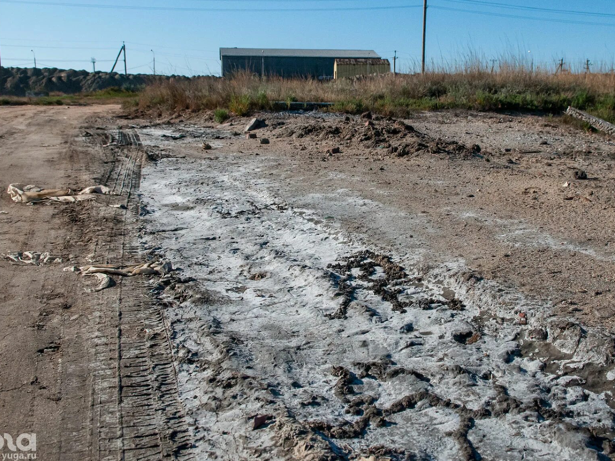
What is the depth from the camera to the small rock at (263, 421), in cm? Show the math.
Edge pixels: (252, 428), (271, 414)
Physical size across the line of sight ≈ 11.5 cm
Apparent size = sqrt((271 - 252)^2 + (428 - 414)^2) = 24 px
Focal length ≈ 580 px
Depth = focal length * physical size / apparent size = 580 * 11.5 / 24 = 277.9 cm
